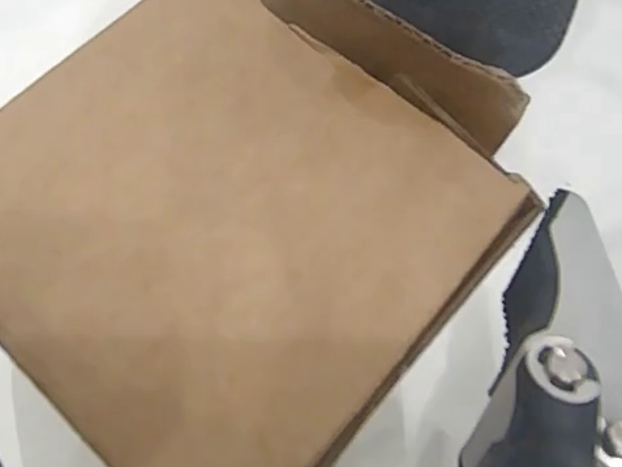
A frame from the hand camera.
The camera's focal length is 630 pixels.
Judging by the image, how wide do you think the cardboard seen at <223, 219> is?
0.092 meters
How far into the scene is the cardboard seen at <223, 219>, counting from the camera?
0.105 meters
